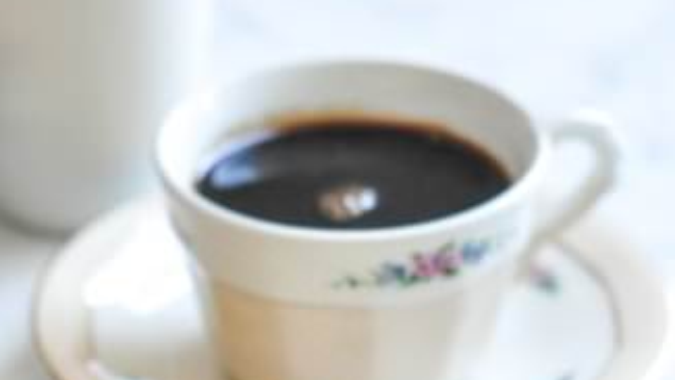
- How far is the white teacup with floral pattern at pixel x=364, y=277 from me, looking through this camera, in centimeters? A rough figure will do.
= 59
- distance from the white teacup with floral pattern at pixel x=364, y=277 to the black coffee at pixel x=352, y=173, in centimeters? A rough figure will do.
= 4
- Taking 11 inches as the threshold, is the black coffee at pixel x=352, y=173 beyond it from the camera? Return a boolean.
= True
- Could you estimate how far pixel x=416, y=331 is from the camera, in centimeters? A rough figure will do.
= 60
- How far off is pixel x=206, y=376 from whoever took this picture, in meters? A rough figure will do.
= 0.64
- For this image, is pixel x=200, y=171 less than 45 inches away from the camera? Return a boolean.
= True
